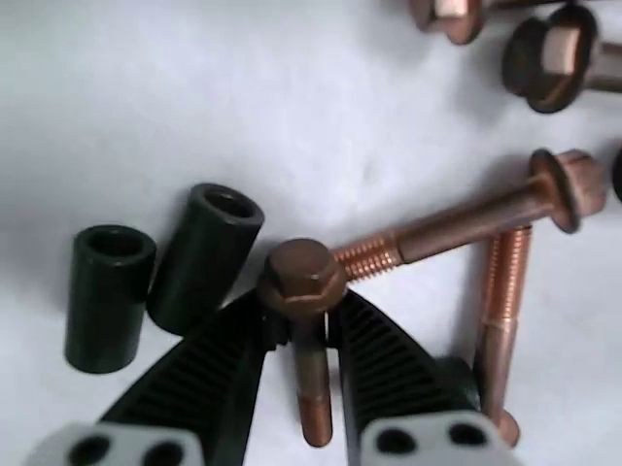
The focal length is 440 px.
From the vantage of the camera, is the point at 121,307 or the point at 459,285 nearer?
the point at 121,307

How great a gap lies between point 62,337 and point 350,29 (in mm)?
107

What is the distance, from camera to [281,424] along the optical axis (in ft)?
0.474

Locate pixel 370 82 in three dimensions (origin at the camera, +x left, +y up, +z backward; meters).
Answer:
(-0.014, 0.031, -0.093)

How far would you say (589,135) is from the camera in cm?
10.1

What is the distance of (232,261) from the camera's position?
101 millimetres

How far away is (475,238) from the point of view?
0.351ft

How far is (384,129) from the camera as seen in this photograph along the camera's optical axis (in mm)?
98

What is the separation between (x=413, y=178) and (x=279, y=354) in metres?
0.066

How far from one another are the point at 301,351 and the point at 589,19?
0.096m

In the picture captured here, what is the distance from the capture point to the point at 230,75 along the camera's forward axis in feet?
0.302

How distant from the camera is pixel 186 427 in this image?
0.081m

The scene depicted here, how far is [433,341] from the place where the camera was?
0.428 feet

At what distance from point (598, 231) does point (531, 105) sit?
0.042 metres

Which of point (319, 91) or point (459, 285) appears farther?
point (459, 285)

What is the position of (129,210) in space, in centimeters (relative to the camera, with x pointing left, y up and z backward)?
(4.0, 0.4, -10.2)

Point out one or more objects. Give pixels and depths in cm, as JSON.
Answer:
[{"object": "bolt", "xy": [303, 283], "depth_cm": 10.1}]
